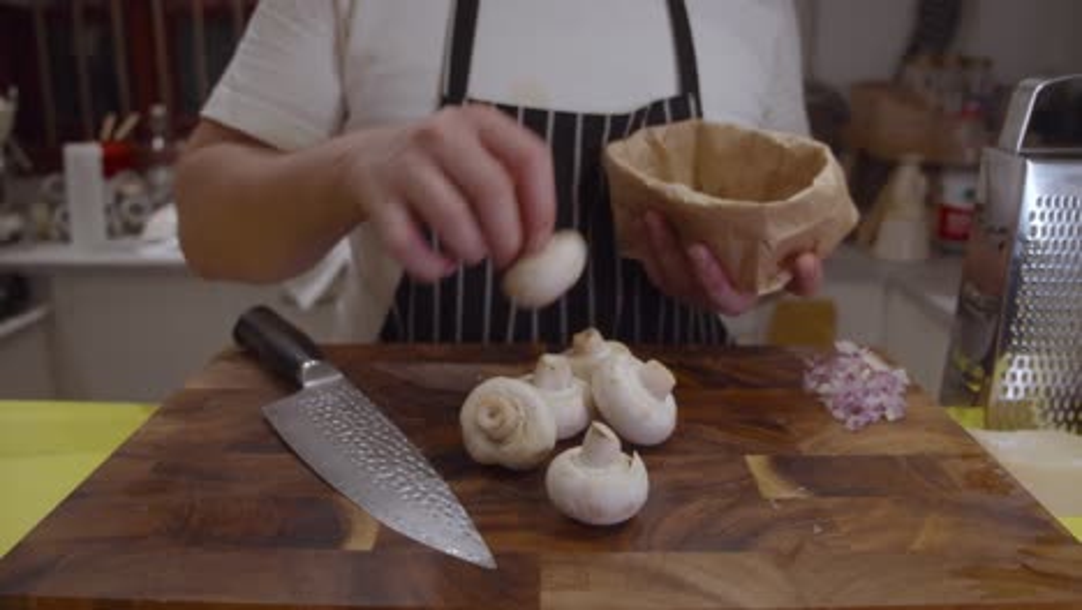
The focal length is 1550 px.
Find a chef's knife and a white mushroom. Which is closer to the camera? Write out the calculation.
Chef's knife: at (357, 442), depth ≈ 92.1 cm
White mushroom: at (597, 479), depth ≈ 82.8 cm
Comparison: 82.8 < 92.1
Answer: white mushroom
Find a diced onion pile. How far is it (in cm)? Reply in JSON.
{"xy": [856, 387], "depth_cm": 97.9}
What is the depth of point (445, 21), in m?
1.084
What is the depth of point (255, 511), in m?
0.854
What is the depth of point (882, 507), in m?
0.860
